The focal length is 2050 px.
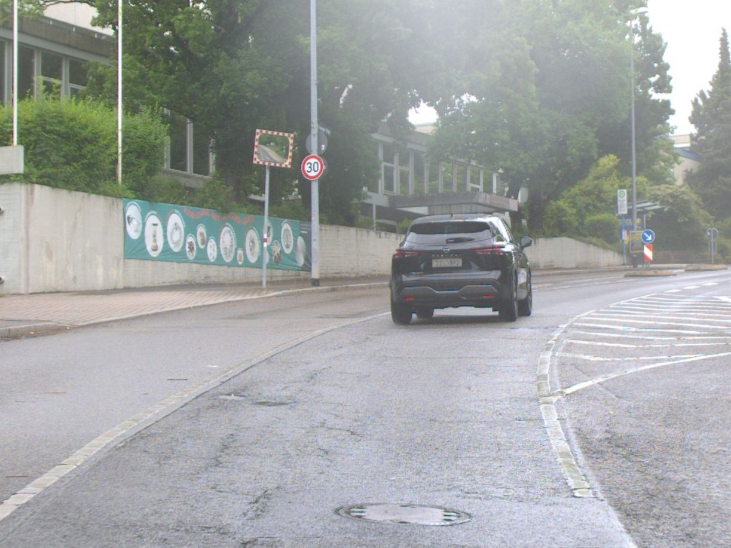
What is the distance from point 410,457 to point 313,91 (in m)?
42.5

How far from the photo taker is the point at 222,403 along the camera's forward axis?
17648 mm

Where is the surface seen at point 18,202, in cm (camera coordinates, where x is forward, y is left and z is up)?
(4540, 770, 157)

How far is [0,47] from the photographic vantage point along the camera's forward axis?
197 ft

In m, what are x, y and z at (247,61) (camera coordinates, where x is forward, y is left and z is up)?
(53.73, 3.09, 5.55)

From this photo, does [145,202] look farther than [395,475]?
Yes

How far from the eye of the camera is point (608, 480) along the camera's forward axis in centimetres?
1273

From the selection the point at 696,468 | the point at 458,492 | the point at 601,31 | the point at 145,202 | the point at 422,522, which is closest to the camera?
the point at 422,522

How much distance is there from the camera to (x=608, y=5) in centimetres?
7939

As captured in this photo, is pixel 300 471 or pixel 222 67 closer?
pixel 300 471

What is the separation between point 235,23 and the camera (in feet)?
180

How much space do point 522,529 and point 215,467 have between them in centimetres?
302

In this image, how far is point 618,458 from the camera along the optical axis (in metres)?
13.8

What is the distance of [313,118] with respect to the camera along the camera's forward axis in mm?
56711

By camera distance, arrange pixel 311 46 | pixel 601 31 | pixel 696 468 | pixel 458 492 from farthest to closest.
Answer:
pixel 601 31, pixel 311 46, pixel 696 468, pixel 458 492

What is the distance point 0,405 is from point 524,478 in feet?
19.4

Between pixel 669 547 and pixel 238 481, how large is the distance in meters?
2.95

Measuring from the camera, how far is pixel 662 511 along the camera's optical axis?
11.5 meters

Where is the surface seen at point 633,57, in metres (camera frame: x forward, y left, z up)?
(79.14, -10.37, 8.29)

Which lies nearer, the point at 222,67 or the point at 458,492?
the point at 458,492

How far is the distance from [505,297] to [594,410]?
12.0 meters

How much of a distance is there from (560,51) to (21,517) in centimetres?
6795

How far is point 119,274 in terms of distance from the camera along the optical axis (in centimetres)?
4783
